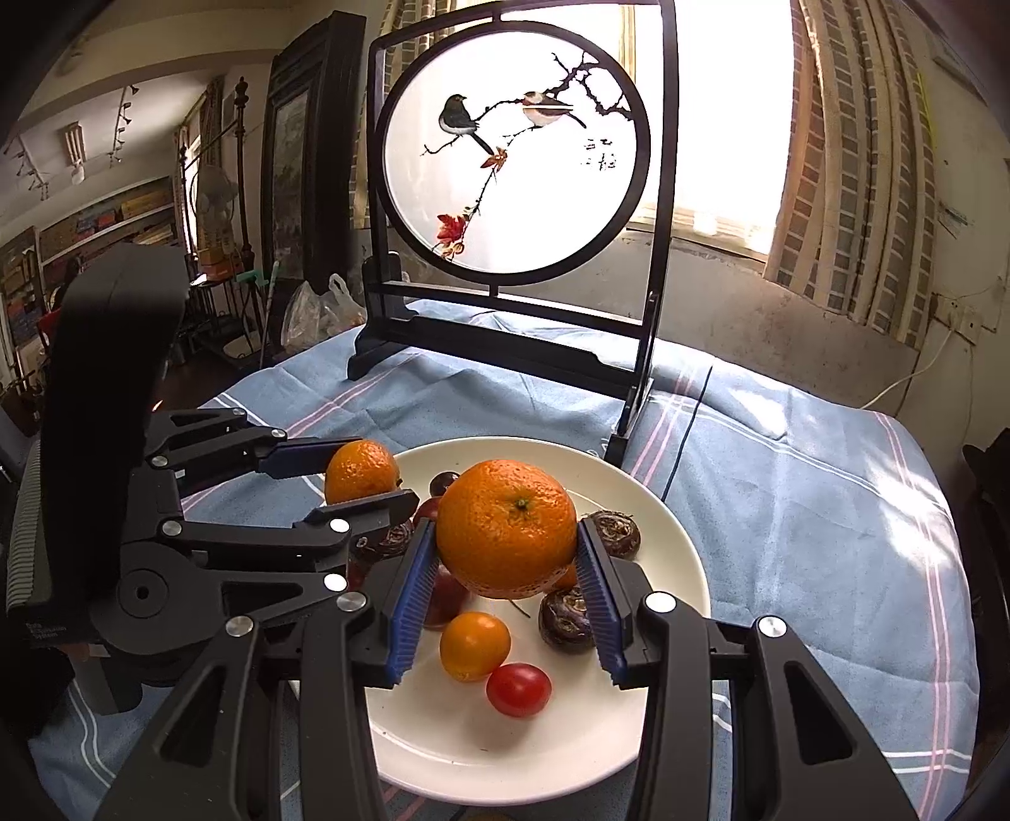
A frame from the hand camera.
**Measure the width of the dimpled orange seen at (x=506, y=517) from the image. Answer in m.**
Approximately 0.041 m

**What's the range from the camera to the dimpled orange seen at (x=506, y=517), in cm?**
Approximately 10.6 cm

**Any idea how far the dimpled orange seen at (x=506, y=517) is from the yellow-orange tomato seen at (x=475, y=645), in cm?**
Approximately 10.5 cm

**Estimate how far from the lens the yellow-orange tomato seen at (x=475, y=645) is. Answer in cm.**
Approximately 16.9 cm

